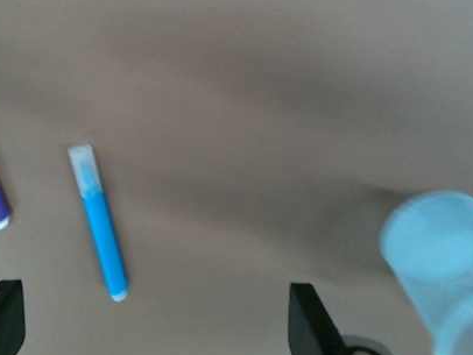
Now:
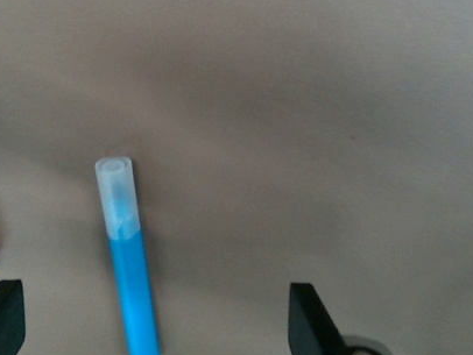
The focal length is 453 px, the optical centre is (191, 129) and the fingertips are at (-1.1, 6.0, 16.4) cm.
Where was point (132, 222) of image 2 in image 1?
[95, 186]
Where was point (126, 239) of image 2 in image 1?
[92, 197]
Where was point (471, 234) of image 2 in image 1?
[323, 184]
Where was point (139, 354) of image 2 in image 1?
[110, 277]
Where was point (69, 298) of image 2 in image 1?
[62, 242]
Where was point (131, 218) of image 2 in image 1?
[94, 183]
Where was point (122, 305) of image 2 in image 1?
[96, 247]
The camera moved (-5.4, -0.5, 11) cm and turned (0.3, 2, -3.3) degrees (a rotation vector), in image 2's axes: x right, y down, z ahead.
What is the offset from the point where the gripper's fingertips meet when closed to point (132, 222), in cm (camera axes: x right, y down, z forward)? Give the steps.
In image 1: (95, 186)
Lens distortion: small
Corrected for the turn = (95, 186) rotated by (-0.3, -2, 3.3) degrees = (75, 183)
Parallax in x = 75 - 132 = -57 px
Pixels from centre = 75 - 191 = -116 px
Depth = (focal length * move right - pixels from centre * move ahead) / parallax = (453 * (-5.4) - (-116) * 11) / (-57) = (-2446.2 - (-1276)) / (-57) = -1170.2 / (-57) = 20.5 cm
Right of the camera = (x - centre x) * depth / focal length = (132 - 191) * 20.5 / 453 = -2.7 cm
Down from the camera = (y - centre y) * depth / focal length = (222 - 129) * 20.5 / 453 = 4.2 cm
From the fingertips = (right, down, depth) - fingertips = (-2.7, 4.2, 20.5) - (-1.1, 6.0, 16.4) = (-1.6, -1.8, 4.1) cm
Between the fingers? no
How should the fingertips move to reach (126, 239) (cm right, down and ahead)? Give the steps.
In image 1: (92, 197)
Lens distortion: small
Corrected for the turn = (92, 197) rotated by (-0.3, -2, 3.3) degrees = (71, 194)
Parallax in x = 71 - 126 = -55 px
Pixels from centre = 71 - 191 = -120 px
Depth = (focal length * move right - pixels from centre * move ahead) / parallax = (453 * (-5.4) - (-120) * 11) / (-55) = (-2446.2 - (-1320)) / (-55) = -1126.2 / (-55) = 20.5 cm
Right of the camera = (x - centre x) * depth / focal length = (126 - 191) * 20.5 / 453 = -2.9 cm
Down from the camera = (y - centre y) * depth / focal length = (239 - 129) * 20.5 / 453 = 5.0 cm
From the fingertips = (right, down, depth) - fingertips = (-2.9, 5.0, 20.5) - (-1.1, 6.0, 16.4) = (-1.8, -1.0, 4.1) cm
Between the fingers? no
